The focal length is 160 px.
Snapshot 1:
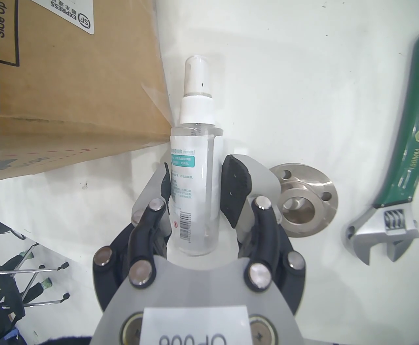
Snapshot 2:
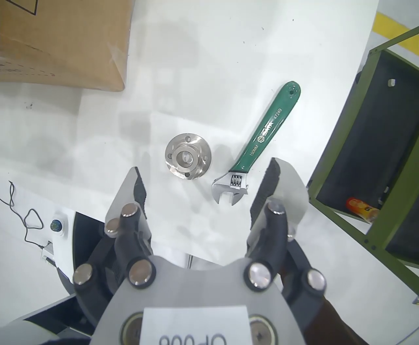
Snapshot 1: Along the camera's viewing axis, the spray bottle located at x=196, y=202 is 4.2 inches out.
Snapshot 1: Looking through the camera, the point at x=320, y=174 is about 4.0 inches away.
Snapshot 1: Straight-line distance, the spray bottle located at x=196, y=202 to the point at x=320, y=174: 3.4 inches.
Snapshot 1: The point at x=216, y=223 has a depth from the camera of 4.5 inches.
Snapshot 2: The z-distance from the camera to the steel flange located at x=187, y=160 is 7.1 inches.
